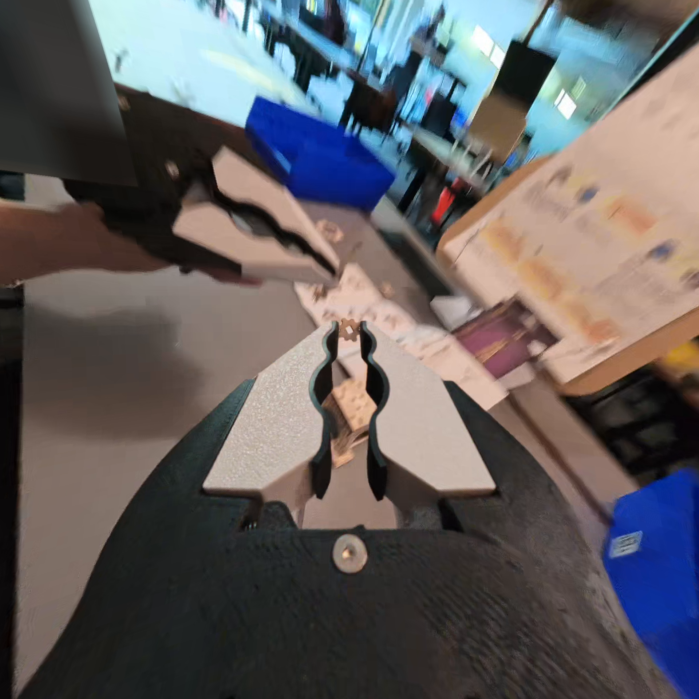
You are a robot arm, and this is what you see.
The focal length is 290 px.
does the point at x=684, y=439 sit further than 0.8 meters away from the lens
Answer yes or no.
Yes.
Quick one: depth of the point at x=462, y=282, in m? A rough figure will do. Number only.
0.5
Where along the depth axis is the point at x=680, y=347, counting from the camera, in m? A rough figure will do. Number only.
1.2
